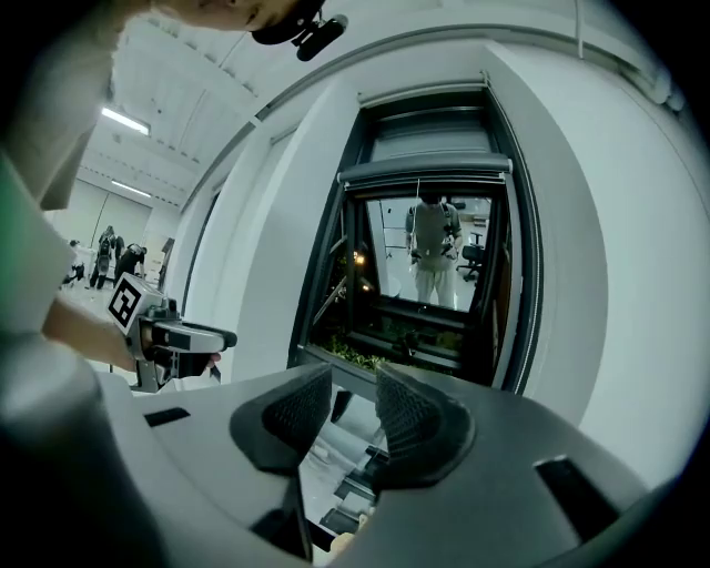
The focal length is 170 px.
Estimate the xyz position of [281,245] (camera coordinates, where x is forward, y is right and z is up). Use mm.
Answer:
(561, -259, 121)

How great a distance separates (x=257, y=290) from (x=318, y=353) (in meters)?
0.354

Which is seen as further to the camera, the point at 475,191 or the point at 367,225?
the point at 367,225

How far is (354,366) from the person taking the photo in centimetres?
59.3

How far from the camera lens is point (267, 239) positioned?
51.1 centimetres

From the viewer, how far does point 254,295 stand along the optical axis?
0.493 metres

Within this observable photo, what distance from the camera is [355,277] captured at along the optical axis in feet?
3.130

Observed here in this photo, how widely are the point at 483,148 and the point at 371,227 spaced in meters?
0.859

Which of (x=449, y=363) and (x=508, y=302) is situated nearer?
(x=508, y=302)

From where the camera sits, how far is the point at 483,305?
2.026ft

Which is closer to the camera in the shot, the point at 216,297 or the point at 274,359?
the point at 274,359

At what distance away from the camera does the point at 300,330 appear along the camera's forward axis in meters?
0.686

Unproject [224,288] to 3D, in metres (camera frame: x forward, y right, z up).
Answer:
(1.002, -0.905, -0.063)

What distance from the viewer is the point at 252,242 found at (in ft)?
1.606

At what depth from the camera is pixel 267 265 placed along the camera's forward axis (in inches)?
20.65

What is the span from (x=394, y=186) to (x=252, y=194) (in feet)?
3.753

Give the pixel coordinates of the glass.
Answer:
(426, 277)

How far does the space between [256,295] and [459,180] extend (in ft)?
2.748
